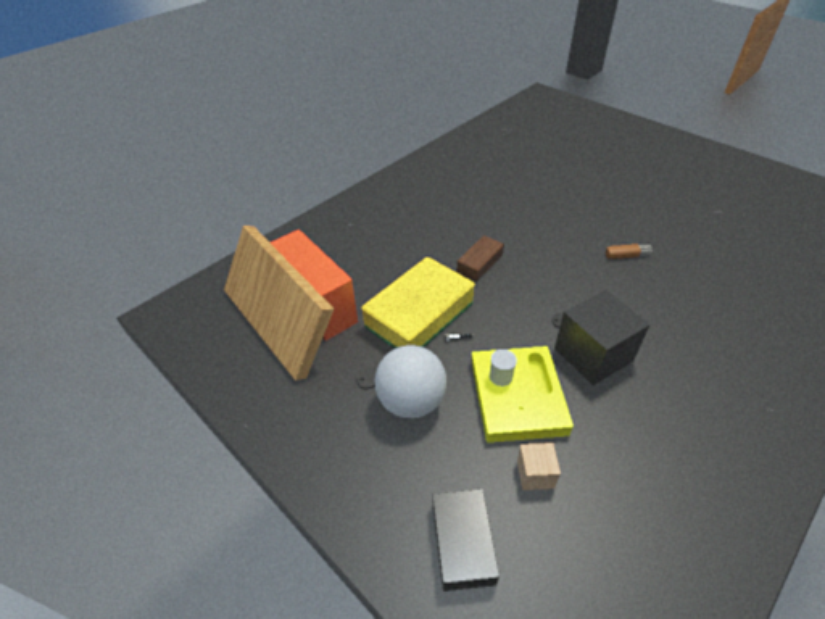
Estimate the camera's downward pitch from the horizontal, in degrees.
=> 46
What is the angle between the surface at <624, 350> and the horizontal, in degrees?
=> 90
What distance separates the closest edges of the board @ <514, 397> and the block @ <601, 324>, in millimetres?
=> 15
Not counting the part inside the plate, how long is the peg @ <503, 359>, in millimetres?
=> 27
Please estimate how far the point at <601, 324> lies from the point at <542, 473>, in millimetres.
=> 157
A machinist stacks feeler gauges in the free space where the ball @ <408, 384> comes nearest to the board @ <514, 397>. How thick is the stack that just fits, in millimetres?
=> 34
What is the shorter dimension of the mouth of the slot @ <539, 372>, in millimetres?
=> 16
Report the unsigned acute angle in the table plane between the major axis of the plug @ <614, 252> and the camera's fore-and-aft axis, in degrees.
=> 87
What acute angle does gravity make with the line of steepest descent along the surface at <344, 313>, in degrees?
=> 0
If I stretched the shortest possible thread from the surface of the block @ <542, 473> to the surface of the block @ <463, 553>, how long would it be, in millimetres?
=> 37
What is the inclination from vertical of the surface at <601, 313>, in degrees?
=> 90
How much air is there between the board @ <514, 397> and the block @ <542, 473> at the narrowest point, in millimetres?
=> 20
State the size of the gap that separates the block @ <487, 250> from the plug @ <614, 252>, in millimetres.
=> 127
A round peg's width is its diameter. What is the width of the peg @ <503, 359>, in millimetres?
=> 24
